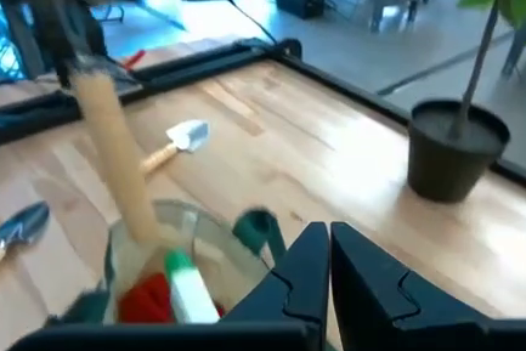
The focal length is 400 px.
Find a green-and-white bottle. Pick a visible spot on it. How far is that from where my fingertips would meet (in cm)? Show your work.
Where the fingertips would meet: pixel (336, 240), depth ≈ 10.9 cm
Green-and-white bottle: pixel (188, 293), depth ≈ 19.8 cm
Forward = object depth − fingertip depth = 19.8 − 10.9 = 8.9 cm
Right of the fingertips ≈ -6.5 cm
Down from the fingertips ≈ 4.2 cm
Straight-line distance = √(forward² + right² + down²) = √(8.9² + (-6.5)² + 4.2²) = 11.8 cm
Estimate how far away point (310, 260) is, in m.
0.08
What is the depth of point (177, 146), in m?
0.56
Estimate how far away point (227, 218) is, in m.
0.47
